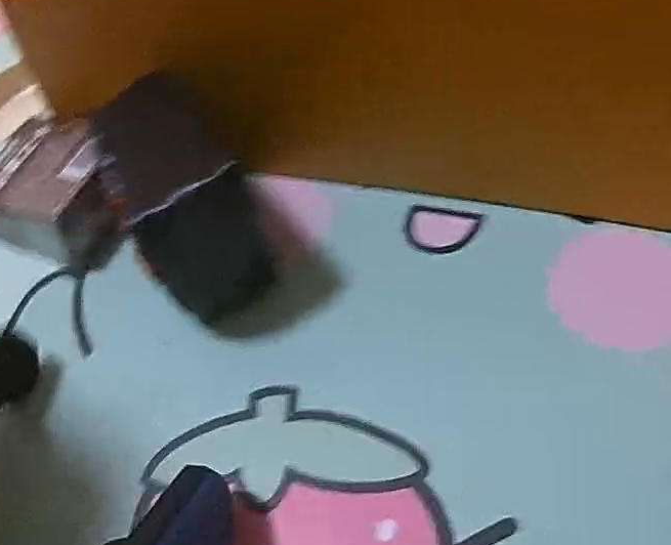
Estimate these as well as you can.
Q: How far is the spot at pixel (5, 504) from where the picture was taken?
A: It's 13.2 centimeters away.
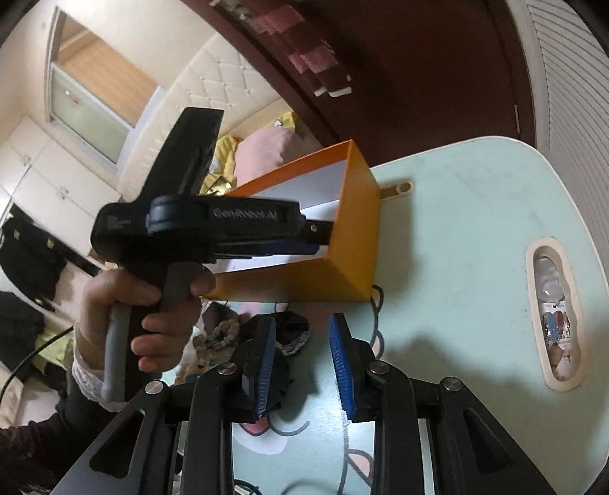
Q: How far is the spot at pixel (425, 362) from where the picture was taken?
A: It's 13.4 centimeters away.
